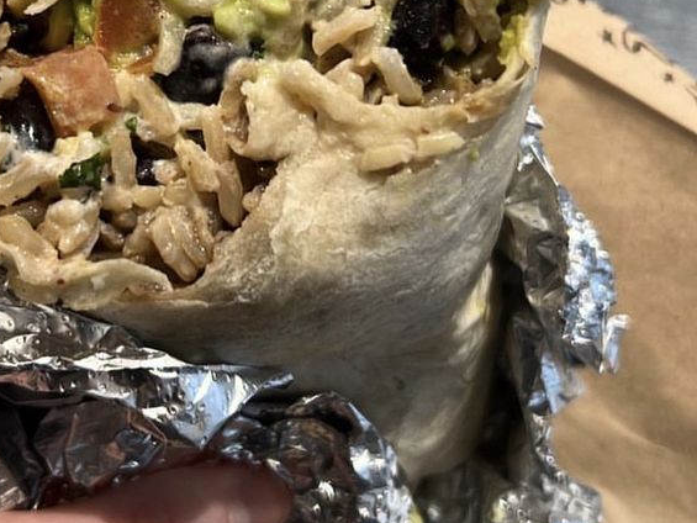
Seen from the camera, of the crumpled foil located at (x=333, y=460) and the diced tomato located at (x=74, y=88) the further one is the crumpled foil.
